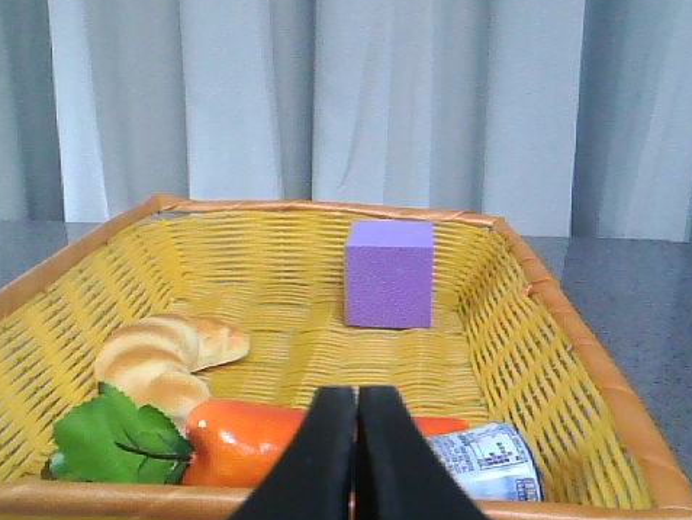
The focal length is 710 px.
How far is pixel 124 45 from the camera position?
27.34 inches

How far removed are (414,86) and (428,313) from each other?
273 mm

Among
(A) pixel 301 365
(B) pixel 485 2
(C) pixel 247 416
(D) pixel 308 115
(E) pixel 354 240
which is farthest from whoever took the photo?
(D) pixel 308 115

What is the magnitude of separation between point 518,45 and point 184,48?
1.009 feet

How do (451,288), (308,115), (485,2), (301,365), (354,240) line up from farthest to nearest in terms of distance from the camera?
(308,115), (485,2), (451,288), (354,240), (301,365)

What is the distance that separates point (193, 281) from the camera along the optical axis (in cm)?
54.7

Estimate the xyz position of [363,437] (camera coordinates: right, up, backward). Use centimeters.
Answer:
(0.2, -2.3, -9.4)

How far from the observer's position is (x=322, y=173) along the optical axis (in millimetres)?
700

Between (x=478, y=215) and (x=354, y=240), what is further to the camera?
(x=478, y=215)

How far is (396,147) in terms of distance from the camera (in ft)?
2.266

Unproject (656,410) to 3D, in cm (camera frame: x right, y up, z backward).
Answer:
(17.9, -8.6, -41.1)

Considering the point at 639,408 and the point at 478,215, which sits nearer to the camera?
the point at 639,408

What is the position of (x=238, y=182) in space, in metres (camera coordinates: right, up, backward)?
(-0.106, 0.076, -0.705)

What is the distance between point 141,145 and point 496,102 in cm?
35.7

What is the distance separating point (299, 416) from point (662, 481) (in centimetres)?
13.9

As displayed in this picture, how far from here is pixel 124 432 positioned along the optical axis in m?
0.250

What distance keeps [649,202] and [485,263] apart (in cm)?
27.0

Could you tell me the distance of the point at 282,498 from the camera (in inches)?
3.09

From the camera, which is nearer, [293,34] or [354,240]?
[354,240]

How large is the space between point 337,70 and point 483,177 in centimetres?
18.0

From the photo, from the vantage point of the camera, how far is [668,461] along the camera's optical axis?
234 mm

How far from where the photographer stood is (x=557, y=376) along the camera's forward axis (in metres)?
0.333

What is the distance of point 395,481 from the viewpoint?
83 mm
